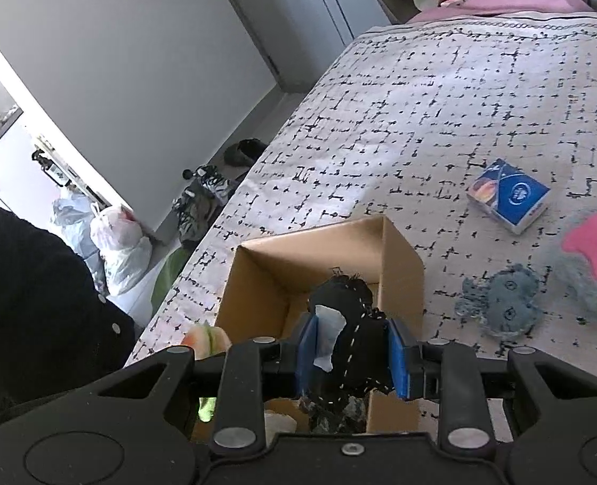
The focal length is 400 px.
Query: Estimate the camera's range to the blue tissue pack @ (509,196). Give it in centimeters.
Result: It's roughly 32.4 cm from the lens.
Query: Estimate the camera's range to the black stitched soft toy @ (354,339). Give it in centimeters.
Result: It's roughly 12.5 cm from the lens.
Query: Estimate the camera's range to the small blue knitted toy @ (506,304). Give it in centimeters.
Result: It's roughly 27.7 cm from the lens.
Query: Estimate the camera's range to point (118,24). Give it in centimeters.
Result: It's roughly 118.1 cm from the lens.
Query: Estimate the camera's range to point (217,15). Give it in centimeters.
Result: It's roughly 148.8 cm from the lens.
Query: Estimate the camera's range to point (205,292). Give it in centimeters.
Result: It's roughly 50.2 cm from the lens.
